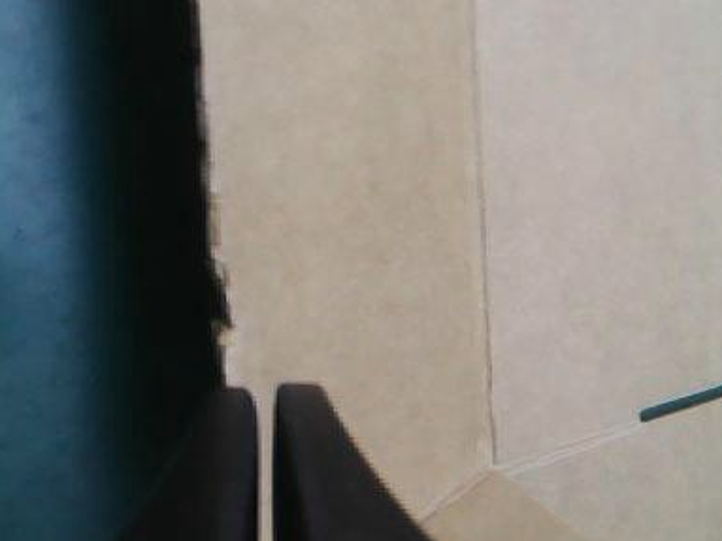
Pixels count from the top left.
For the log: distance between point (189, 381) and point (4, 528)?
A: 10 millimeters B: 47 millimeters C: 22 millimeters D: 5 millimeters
B
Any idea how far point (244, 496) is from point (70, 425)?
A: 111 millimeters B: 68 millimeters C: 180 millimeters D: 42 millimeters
A
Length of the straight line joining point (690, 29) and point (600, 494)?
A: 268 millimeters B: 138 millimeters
B
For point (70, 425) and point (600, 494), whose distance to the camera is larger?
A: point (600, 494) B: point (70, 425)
A
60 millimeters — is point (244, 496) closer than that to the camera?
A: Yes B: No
B
